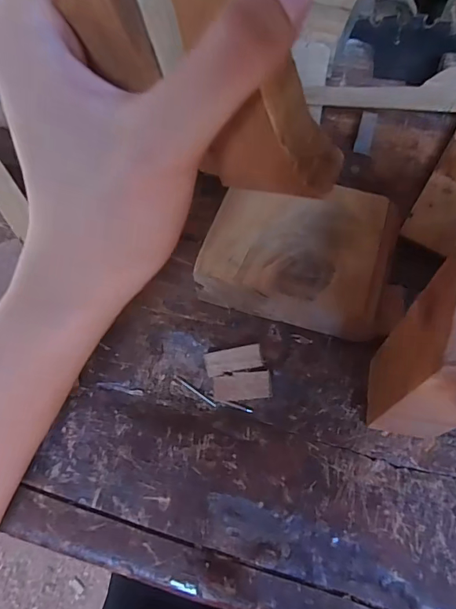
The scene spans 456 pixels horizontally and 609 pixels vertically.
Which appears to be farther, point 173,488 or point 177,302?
point 177,302

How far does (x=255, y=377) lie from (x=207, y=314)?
5.1 cm

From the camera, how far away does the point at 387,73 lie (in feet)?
1.374

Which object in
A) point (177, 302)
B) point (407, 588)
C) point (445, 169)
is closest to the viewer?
point (407, 588)

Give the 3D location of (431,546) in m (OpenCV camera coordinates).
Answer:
(0.101, 0.120, 0.213)

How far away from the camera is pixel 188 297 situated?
0.892ft

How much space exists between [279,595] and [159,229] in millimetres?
190

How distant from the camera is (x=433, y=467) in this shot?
0.747 ft

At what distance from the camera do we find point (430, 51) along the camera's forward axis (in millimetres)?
398

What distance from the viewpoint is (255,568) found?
21.4 cm

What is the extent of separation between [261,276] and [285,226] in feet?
0.120

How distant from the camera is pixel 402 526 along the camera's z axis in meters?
0.216

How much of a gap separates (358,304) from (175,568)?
161 mm

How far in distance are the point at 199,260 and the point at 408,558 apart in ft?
0.602

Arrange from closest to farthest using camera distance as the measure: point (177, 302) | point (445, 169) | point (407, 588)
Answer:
point (407, 588) → point (177, 302) → point (445, 169)

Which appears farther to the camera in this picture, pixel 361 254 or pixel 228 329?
pixel 228 329

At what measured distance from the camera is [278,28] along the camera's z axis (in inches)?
4.38

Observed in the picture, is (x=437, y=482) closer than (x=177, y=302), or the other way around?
(x=437, y=482)

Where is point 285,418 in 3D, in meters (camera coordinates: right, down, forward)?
(0.032, 0.064, 0.241)

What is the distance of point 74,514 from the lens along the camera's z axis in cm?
22.0

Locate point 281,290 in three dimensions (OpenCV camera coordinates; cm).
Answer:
(2.9, -0.7, 22.9)

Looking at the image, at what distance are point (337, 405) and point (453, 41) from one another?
0.360 meters

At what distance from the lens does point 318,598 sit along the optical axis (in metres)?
0.215
